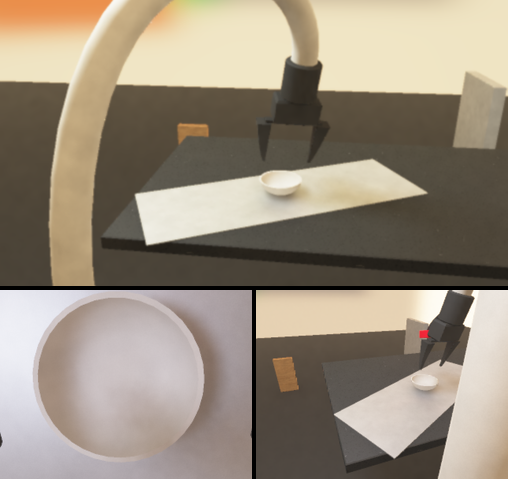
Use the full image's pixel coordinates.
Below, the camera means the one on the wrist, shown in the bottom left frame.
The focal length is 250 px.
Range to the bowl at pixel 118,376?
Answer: Looks like 161 mm.
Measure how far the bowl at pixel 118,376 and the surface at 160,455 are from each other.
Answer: 63 mm or so.
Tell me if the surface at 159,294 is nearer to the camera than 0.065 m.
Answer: no
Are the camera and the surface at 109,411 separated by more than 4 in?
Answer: yes
